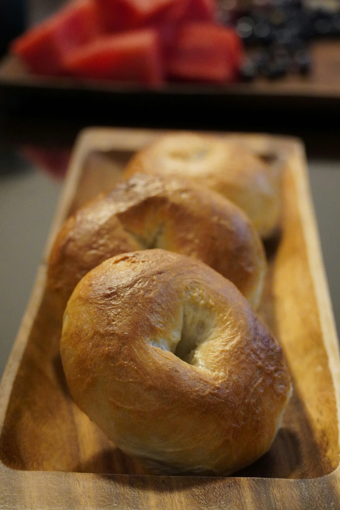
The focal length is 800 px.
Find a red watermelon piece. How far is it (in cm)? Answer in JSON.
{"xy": [119, 58], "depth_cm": 59.1}
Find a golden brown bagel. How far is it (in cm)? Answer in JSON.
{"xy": [173, 363], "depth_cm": 29.7}
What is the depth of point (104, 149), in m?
0.504
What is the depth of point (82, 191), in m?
0.470
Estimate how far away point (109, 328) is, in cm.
30.1
